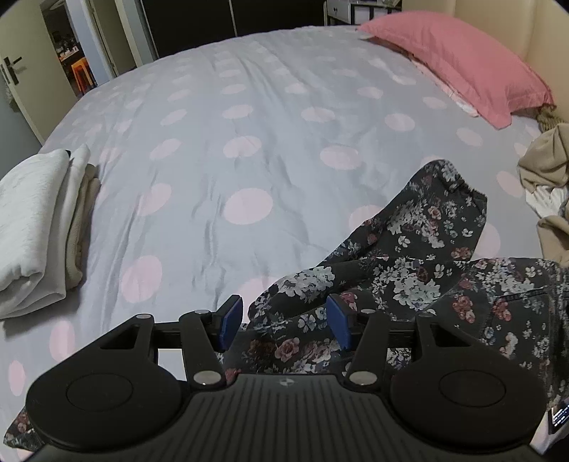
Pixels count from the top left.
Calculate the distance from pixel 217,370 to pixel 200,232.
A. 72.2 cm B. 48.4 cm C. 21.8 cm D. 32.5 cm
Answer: D.
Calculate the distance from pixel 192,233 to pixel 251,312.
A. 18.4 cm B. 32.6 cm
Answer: A.
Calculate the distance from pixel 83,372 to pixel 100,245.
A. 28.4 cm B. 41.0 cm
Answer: B.
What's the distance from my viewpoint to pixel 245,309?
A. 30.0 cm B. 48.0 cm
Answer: A.
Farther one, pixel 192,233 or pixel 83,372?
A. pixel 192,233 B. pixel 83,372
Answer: A.
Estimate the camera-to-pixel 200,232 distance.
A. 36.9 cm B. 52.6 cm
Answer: A.
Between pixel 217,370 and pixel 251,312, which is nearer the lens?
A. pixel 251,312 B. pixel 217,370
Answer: B.
